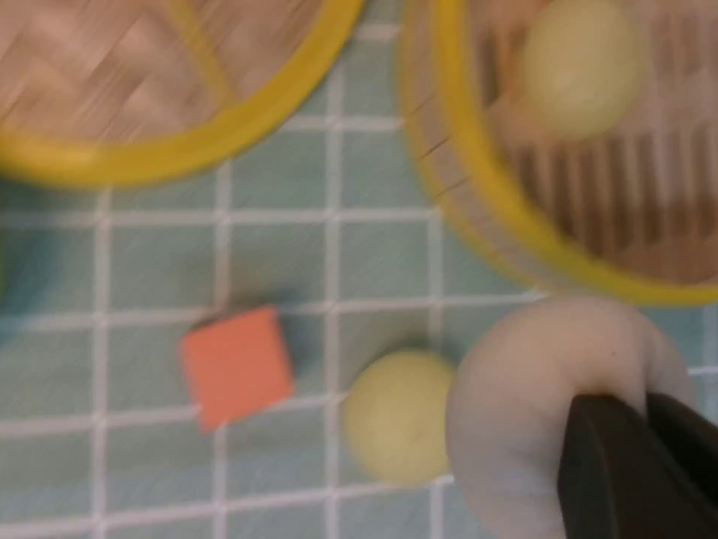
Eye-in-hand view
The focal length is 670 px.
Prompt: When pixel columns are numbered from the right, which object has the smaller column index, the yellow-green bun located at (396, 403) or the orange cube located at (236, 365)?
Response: The yellow-green bun

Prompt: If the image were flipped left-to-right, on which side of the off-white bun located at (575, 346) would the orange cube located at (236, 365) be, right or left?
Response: Right

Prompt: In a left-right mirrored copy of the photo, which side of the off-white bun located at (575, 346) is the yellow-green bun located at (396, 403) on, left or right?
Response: Right

